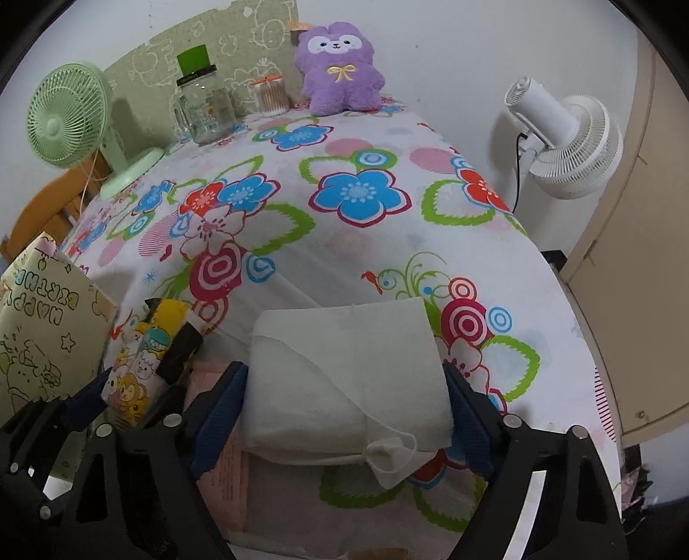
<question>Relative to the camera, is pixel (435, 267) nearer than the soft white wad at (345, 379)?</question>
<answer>Nope</answer>
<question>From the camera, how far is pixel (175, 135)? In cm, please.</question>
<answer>44 cm from the camera.</answer>
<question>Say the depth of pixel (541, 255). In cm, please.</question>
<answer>I'd estimate 15 cm.</answer>
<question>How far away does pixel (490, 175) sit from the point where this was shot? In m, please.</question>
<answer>I'd say 0.62 m.</answer>
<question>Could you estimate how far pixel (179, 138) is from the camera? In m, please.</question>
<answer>Its depth is about 0.45 m.</answer>
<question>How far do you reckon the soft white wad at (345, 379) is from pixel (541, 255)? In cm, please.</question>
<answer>Estimated: 16 cm.</answer>
